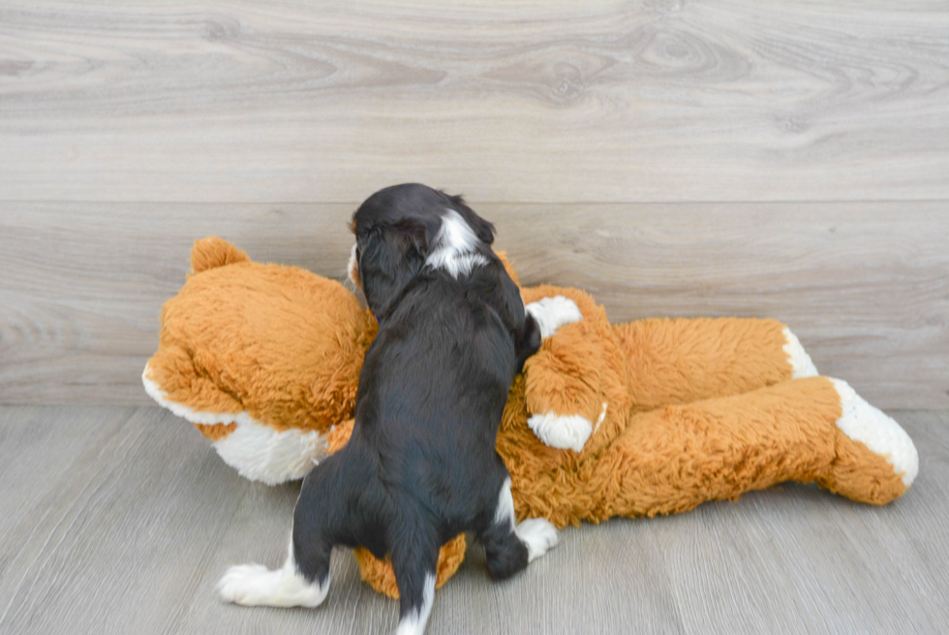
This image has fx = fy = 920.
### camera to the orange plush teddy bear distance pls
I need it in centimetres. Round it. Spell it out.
Sixty-five centimetres

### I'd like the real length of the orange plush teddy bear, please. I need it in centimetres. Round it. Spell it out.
Fifty-eight centimetres

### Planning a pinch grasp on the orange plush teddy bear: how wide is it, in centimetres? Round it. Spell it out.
Twenty-three centimetres

